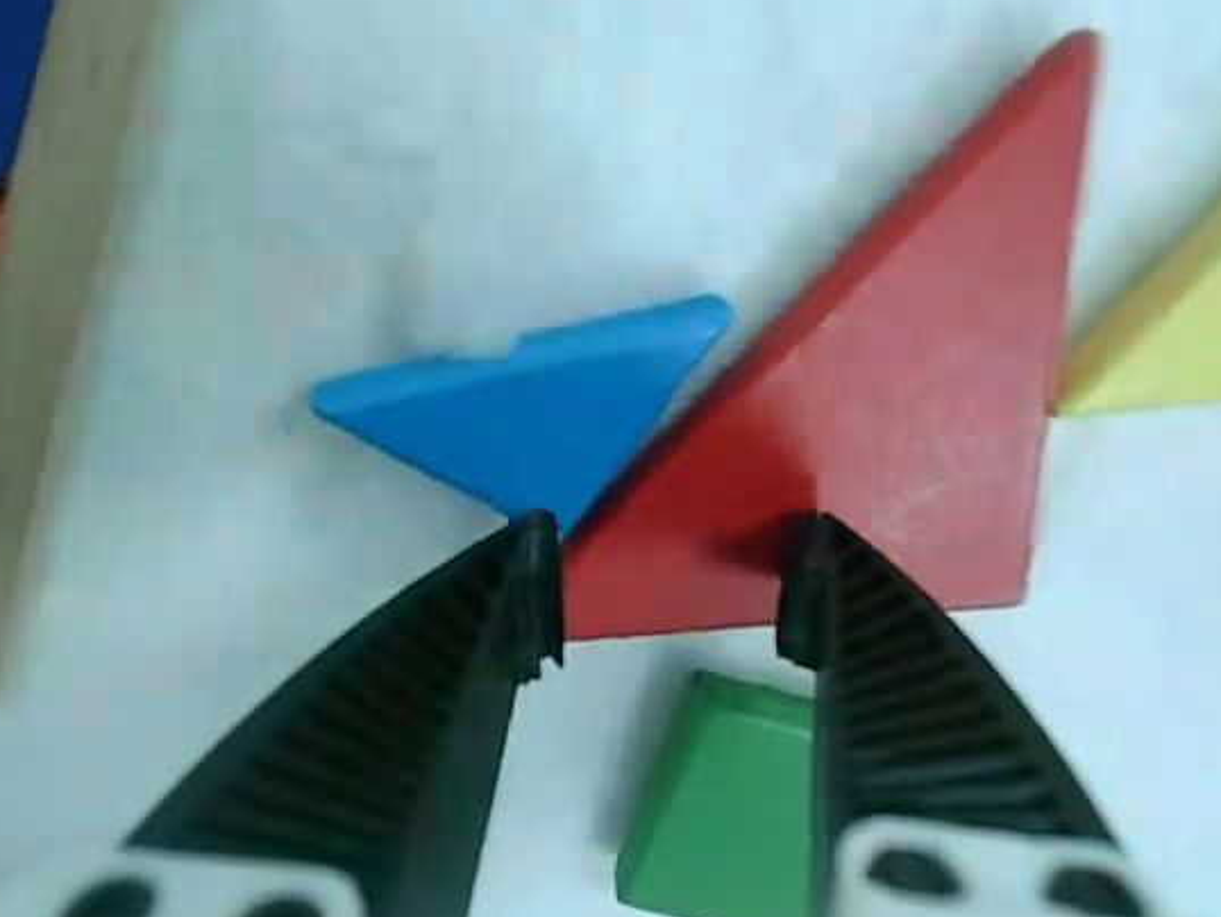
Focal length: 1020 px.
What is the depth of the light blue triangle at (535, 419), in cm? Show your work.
True size ≈ 2.3 cm
Edges: (517, 339), (559, 525)
Apparent size = sqrt((559 - 517)^2 + (525 - 339)^2) = 191 px
Distance = focal length * true size / apparent size = 1020 * 2.3 / 191 = 12.3 cm
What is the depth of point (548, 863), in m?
0.148
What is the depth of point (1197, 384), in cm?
12.2
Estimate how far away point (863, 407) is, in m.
0.121
